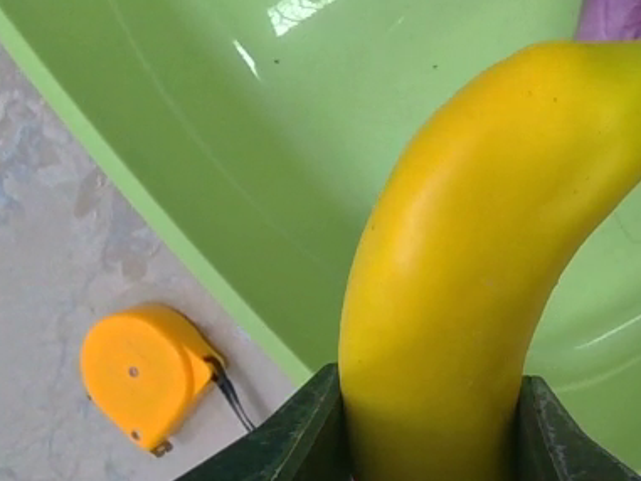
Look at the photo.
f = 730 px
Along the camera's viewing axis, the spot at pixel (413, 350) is 111 mm out.
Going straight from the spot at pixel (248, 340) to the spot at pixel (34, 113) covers 144 mm.
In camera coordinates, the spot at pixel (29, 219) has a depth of 380 mm.
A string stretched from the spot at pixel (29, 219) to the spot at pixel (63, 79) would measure 139 mm.
